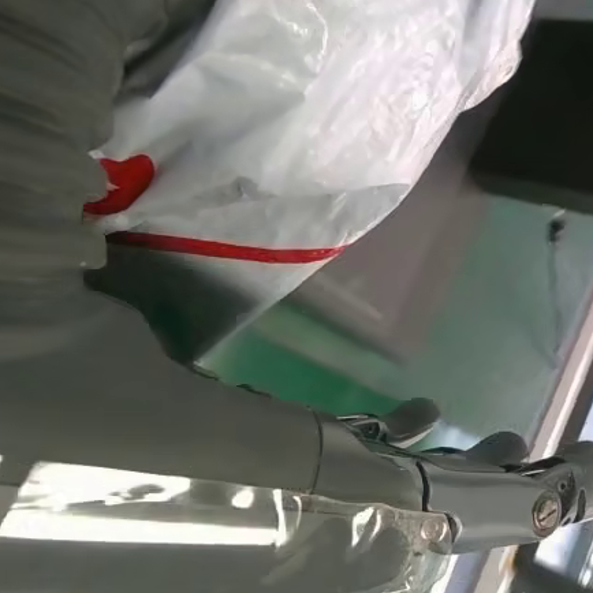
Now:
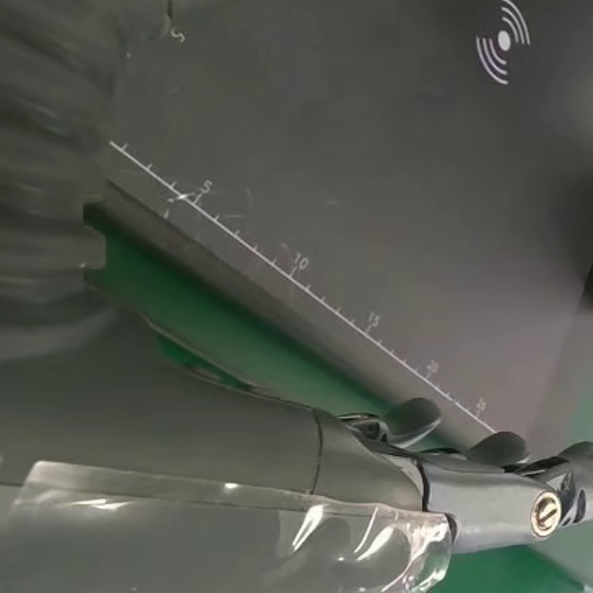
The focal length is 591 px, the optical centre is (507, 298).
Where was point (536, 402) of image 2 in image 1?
[411, 280]
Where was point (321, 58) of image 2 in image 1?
out of view
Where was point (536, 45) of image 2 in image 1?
out of view
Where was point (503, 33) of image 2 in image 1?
out of view
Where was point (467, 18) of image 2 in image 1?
out of view
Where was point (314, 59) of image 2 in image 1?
out of view
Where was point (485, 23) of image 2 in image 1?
out of view
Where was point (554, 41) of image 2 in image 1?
out of view
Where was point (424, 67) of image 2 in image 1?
out of view
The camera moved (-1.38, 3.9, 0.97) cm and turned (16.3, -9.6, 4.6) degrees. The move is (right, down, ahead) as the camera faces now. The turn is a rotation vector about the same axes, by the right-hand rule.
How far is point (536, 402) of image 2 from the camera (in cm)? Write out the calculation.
In image 1: (411, 280)
Lens distortion: small
Without the rotation = (411, 280) rotated by (-16.3, 9.6, -4.6) degrees = (516, 455)
Parallax in y = 455 - 402 = 53 px
Pixels from centre = 455 - 298 = 157 px
Depth = (focal length · move down - pixels from centre · move ahead) / parallax = (591 · 3.9 - 157 · 0.97) / 53 = (2304.9 - 152.29) / 53 = 2152.61 / 53 = 40.6 cm
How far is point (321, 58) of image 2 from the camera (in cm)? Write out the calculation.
In image 1: out of view, so can't triangulate
Depth by eye ≈ 26.7 cm
